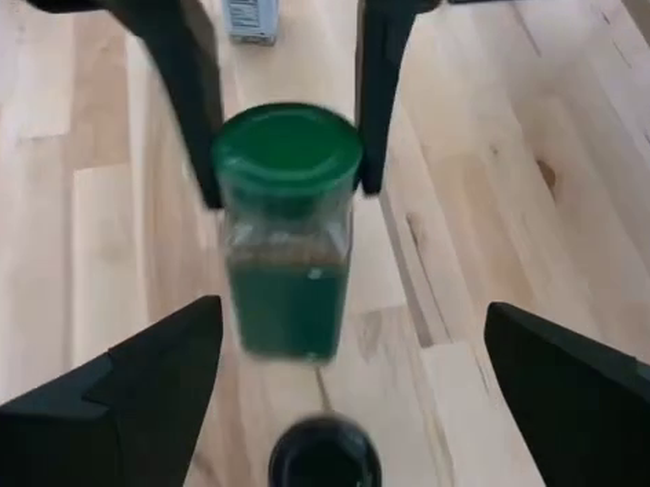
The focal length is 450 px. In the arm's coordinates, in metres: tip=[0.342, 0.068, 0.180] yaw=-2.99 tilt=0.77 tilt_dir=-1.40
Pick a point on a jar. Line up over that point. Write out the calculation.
Jar: pixel (285, 252)
Going straight down, the gripper lands at: (336, 391)
Gap right in the image ≈ -0.019 m
Gap up in the image ≈ 0.022 m
Image right, in the arm's axes = (cos(yaw), sin(yaw)) = (cos(-2.99), sin(-2.99)) = (-0.989, -0.151)
Image up, in the arm's axes = (-sin(yaw), cos(yaw)) = (0.151, -0.989)
Move = gap right × image right + gap up × image up = -0.019 × (-0.989, -0.151) + 0.022 × (0.151, -0.989) = (0.022, -0.019) m
New position = tip + move = (0.342, 0.068) + (0.022, -0.019) = (0.364, 0.049) m
Length of the move = √(0.022² + (-0.019)²) = 0.029 m
Lined up before the move (within 0.02 m)? 0.029 ≥ 0.02, so no
